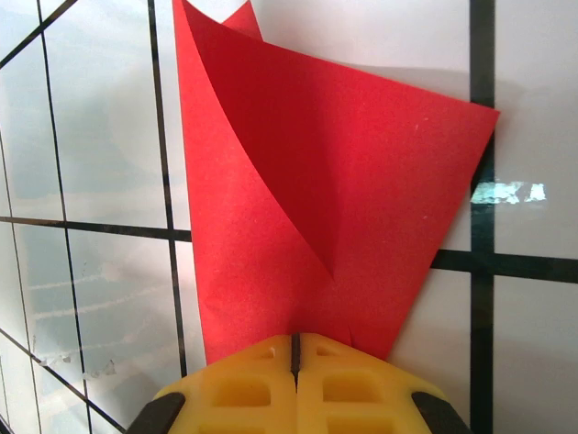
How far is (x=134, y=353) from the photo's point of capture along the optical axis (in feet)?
0.517

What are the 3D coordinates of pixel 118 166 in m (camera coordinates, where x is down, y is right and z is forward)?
(-0.021, -0.069, 0.147)

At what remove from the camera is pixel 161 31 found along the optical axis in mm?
119

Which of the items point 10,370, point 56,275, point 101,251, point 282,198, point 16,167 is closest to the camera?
point 282,198

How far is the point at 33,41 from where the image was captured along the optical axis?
0.626 ft

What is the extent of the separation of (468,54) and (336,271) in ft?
0.161

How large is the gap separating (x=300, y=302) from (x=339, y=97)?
4.8cm

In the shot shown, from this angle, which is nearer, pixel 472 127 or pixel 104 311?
pixel 472 127

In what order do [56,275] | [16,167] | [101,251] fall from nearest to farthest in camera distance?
1. [101,251]
2. [56,275]
3. [16,167]

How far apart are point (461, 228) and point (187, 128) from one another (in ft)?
0.216

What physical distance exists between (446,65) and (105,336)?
18.2cm

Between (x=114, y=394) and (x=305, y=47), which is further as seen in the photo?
(x=114, y=394)

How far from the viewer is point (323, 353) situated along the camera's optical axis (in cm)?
7.9

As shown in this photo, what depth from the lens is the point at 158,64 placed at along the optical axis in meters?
0.122

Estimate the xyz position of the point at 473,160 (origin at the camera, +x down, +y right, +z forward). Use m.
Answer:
(-0.010, 0.032, 0.063)

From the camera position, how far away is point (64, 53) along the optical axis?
168 mm

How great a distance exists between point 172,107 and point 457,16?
0.088 meters

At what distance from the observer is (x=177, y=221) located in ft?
0.410

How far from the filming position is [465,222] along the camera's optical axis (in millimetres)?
67

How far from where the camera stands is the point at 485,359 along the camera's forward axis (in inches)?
2.65

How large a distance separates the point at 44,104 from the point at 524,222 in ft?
0.728

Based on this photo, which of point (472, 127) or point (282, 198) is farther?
point (282, 198)

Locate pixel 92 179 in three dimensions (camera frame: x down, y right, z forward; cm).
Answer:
(-1.7, -9.0, 16.4)
